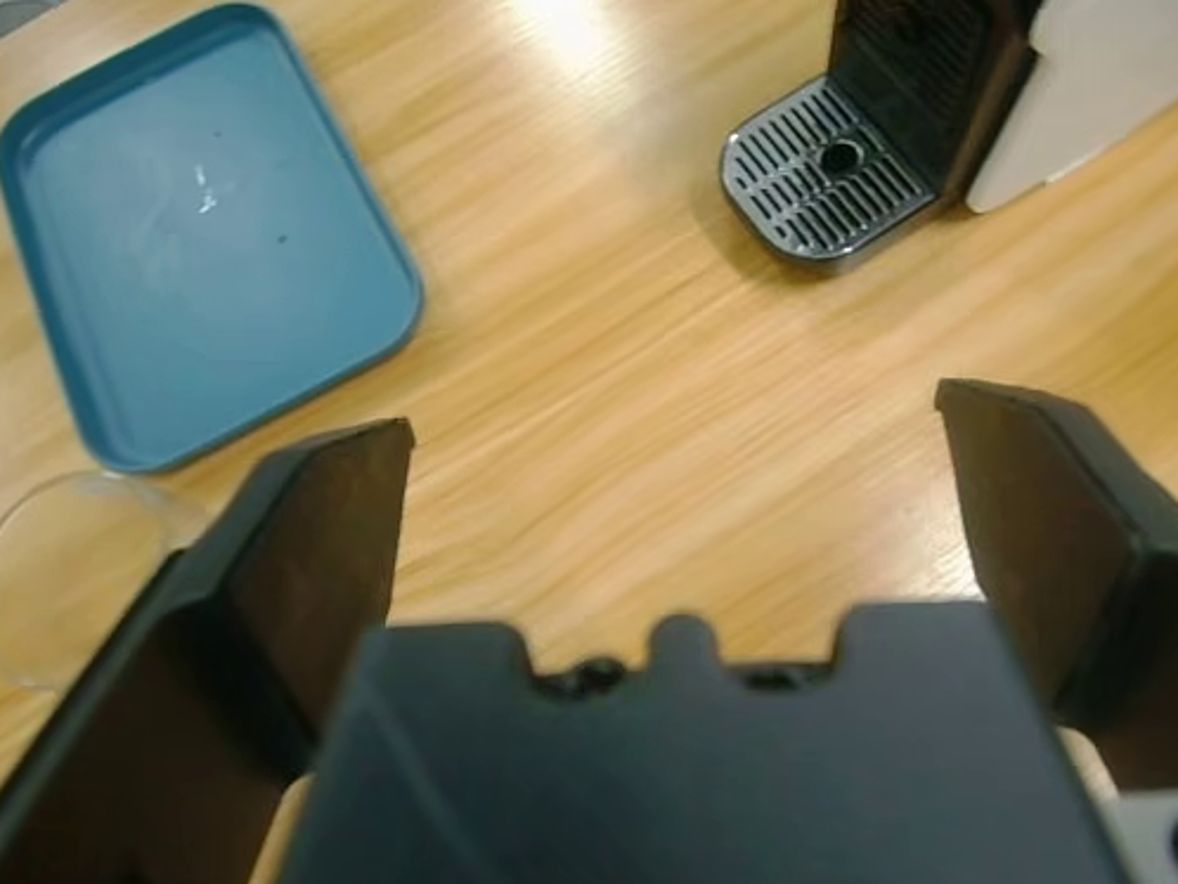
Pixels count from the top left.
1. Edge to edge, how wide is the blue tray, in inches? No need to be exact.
Something like 7 inches.
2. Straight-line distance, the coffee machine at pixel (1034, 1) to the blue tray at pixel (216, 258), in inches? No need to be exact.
Straight line: 14 inches.
